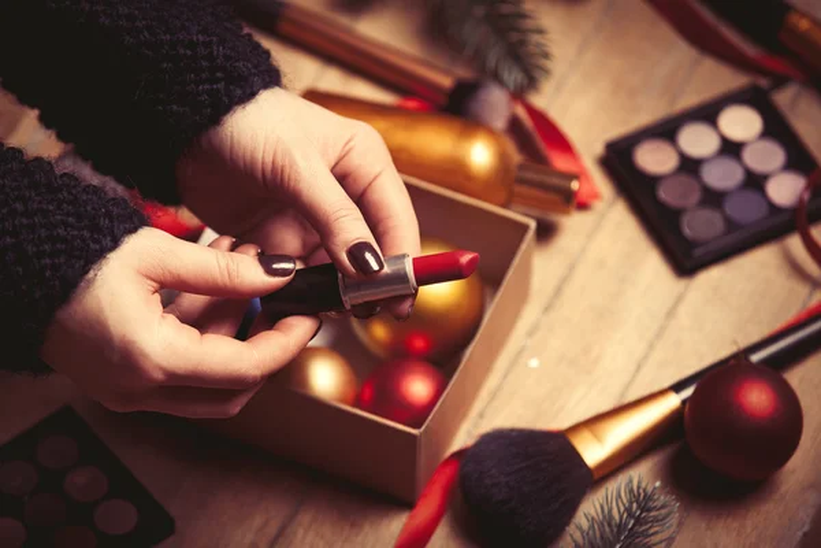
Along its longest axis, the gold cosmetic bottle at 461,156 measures 14.6 centimetres.
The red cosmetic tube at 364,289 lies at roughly 52.8 centimetres from the camera.
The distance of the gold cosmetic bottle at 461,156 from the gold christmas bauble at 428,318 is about 9.0 centimetres.
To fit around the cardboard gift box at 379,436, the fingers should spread 15.2 centimetres.
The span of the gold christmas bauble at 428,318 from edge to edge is 6.0 centimetres.
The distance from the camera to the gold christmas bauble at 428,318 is 59.5 centimetres.
